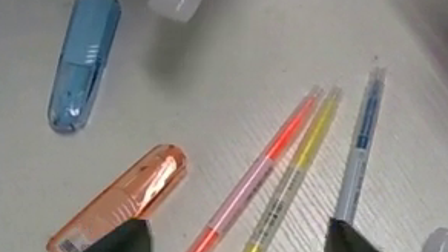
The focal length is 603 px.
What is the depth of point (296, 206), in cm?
31.7
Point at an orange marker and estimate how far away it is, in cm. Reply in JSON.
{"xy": [121, 202], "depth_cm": 30.6}
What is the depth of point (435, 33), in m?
0.356
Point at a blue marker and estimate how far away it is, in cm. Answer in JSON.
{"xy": [85, 62], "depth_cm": 33.5}
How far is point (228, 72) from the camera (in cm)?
34.7
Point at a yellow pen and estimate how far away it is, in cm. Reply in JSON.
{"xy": [278, 206], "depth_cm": 31.2}
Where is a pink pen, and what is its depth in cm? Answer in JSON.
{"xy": [240, 191], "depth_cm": 31.5}
